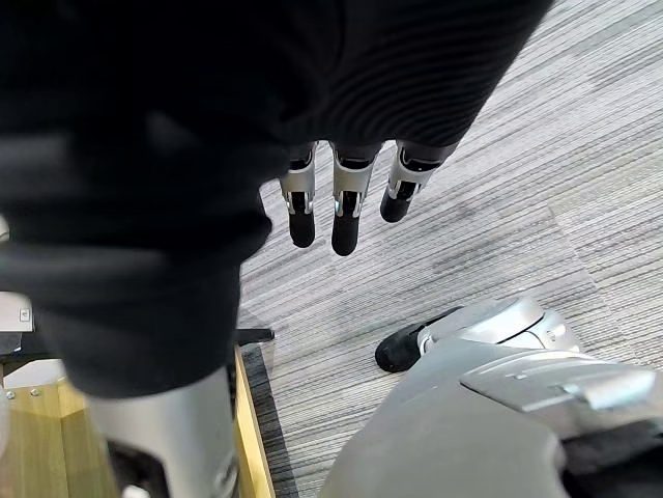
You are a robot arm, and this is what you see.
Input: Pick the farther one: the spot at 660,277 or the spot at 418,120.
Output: The spot at 660,277.
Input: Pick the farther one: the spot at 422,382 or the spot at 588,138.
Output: The spot at 588,138.
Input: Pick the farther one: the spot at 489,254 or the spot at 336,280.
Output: The spot at 336,280.
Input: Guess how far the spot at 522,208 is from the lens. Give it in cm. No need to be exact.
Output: 51 centimeters.
